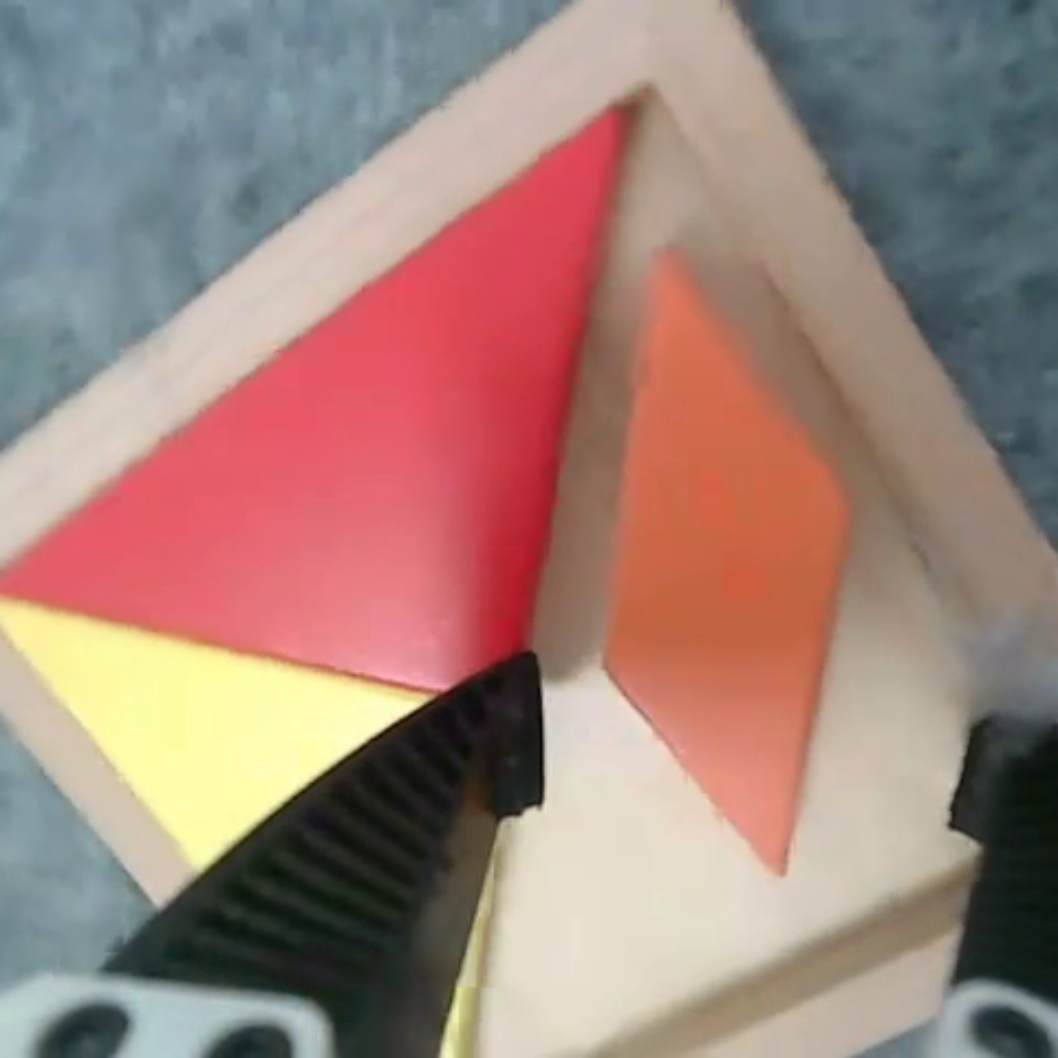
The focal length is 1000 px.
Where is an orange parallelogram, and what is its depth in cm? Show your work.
Location: (726, 519)
Opposite edges: (618, 549), (839, 581)
Size in the image = sqrt((839 - 618)^2 + (581 - 549)^2) = 223 px
Physical size ≈ 2.7 cm
Distance = focal length * physical size / size in the image = 1000 * 2.7 / 223 = 12.1 cm
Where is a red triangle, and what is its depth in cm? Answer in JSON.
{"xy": [364, 497], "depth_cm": 13.0}
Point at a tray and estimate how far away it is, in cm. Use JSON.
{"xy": [880, 386], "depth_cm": 11.5}
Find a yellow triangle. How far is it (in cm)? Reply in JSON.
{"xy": [188, 730], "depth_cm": 14.4}
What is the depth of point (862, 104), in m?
0.108
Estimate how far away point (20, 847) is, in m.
0.156
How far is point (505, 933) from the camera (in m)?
0.148
